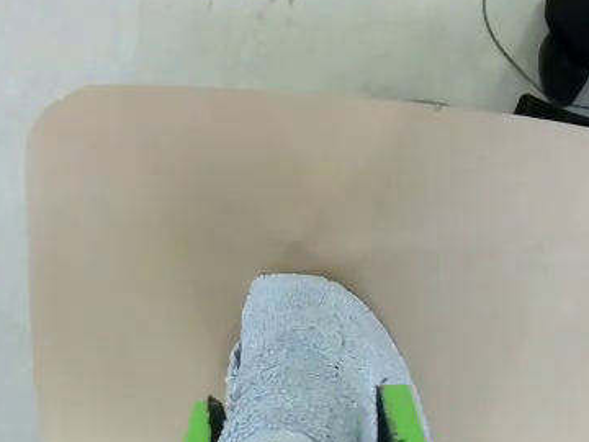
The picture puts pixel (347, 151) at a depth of 11.5 inches.
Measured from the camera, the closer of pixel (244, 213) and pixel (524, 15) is pixel (244, 213).
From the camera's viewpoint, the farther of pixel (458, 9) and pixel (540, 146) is pixel (458, 9).
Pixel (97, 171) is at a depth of 12.1 inches.
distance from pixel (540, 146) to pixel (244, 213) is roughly 6.1 inches
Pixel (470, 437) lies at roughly 12.3 inches from the camera.
